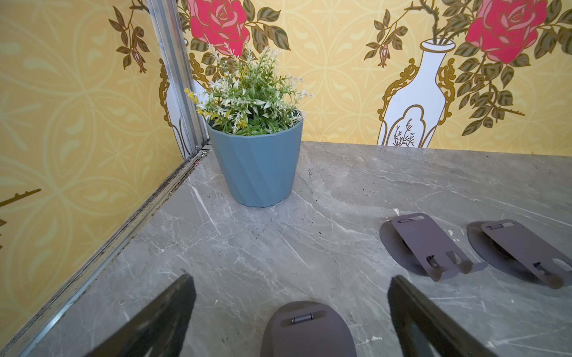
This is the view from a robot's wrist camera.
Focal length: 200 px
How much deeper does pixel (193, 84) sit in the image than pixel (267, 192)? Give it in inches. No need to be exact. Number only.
7

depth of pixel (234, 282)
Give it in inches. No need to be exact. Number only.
9

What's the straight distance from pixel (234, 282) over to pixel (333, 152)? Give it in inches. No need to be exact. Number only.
13

